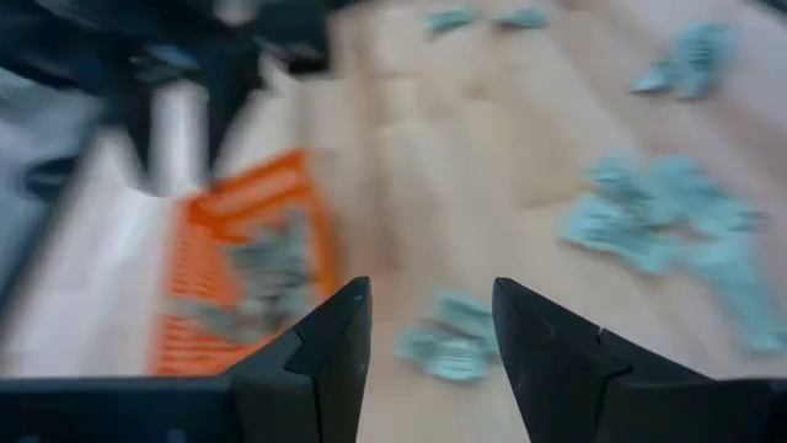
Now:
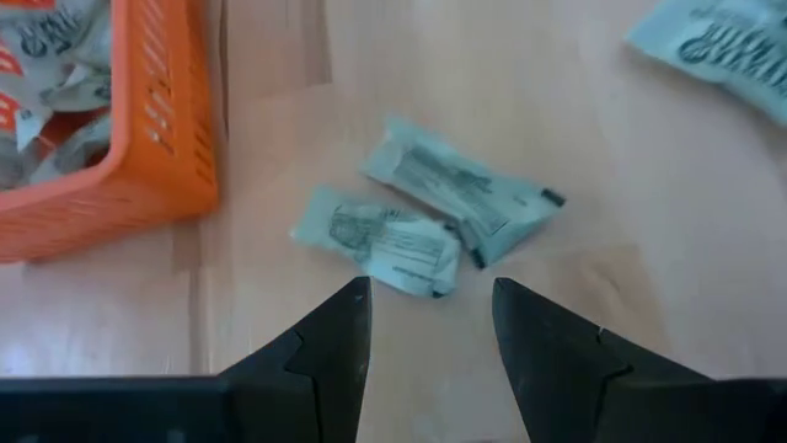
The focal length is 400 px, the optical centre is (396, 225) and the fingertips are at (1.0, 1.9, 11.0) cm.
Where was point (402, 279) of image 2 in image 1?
[449, 372]
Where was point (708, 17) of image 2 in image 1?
[596, 218]
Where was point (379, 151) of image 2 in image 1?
[434, 305]
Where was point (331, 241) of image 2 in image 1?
[411, 355]
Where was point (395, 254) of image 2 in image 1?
[445, 359]
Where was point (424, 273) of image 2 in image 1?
[463, 368]
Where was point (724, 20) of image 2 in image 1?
[604, 219]
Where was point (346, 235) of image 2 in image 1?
[419, 351]
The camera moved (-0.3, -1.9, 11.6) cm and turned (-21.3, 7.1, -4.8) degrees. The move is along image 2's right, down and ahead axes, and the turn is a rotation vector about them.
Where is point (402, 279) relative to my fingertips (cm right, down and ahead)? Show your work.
In image 1: (449, 372)
Lens distortion: small
Without the rotation = (449, 372) rotated by (21.3, -7.1, 4.8) degrees = (391, 218)
Parallax in y = 218 - 279 = -61 px
Pixels from centre = 218 - 225 = -7 px
Depth = (focal length * move down - pixels from centre * move ahead) / parallax = (400 * (-1.9) - (-7) * 11.6) / (-61) = (-760 - (-81.2)) / (-61) = -678.8 / (-61) = 11.1 cm
Right of the camera = (x - centre x) * depth / focal length = (402 - 396) * 11.1 / 400 = 0.2 cm
Down from the camera = (y - centre y) * depth / focal length = (279 - 225) * 11.1 / 400 = 1.5 cm
From the fingertips = (right, down, depth) - fingertips = (0.2, 1.5, 11.1) - (1.0, 1.9, 11.0) = (-0.8, -0.4, 0.1) cm
Between the fingers? yes
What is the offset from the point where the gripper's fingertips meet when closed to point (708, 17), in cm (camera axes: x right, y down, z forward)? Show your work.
In image 1: (596, 218)
Lens distortion: small
Without the rotation = (596, 218) rotated by (21.3, -7.1, 4.8) degrees = (555, 81)
Parallax in x = 555 - 708 = -153 px
Pixels from centre = 555 - 396 = 159 px
Depth = (focal length * move right - pixels from centre * move ahead) / parallax = (400 * (-0.3) - 159 * 11.6) / (-153) = (-120 - 1844.4) / (-153) = -1964.4 / (-153) = 12.8 cm
Right of the camera = (x - centre x) * depth / focal length = (708 - 396) * 12.8 / 400 = 10.0 cm
Down from the camera = (y - centre y) * depth / focal length = (17 - 225) * 12.8 / 400 = -6.7 cm
From the fingertips = (right, down, depth) - fingertips = (10.0, -6.7, 12.8) - (1.0, 1.9, 11.0) = (9.0, -8.6, 1.8) cm
Between the fingers? no
